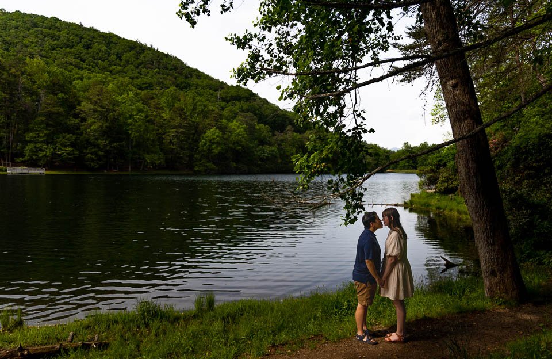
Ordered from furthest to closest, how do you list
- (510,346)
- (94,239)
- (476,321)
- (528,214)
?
(94,239) → (528,214) → (476,321) → (510,346)

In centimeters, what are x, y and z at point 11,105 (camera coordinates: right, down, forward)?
(-5603, -1563, 7581)

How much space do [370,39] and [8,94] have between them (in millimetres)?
91266

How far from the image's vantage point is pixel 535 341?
4.80 metres

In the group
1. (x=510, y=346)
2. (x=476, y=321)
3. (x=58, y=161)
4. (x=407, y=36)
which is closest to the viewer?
(x=510, y=346)

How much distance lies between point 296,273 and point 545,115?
41.0ft

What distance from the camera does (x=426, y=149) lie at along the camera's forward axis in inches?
235

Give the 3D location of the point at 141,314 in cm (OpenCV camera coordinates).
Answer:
(-294, 297, 785)

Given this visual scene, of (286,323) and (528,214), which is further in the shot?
(528,214)

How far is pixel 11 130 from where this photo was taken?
73.9 metres

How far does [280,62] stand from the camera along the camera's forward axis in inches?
306

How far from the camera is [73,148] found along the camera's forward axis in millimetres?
79562

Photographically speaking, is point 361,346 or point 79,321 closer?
point 361,346

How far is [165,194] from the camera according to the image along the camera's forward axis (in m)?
40.8

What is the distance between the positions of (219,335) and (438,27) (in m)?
6.87

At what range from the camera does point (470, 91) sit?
665 cm

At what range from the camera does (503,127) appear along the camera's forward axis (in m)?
20.0

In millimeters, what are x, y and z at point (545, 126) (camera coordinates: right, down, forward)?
(10409, -2055, 13844)

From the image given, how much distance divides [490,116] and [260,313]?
17.9 meters

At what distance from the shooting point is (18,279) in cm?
1146

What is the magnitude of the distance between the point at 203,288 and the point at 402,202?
32021mm

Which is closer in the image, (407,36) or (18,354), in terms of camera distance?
(18,354)

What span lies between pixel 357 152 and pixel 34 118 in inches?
3674
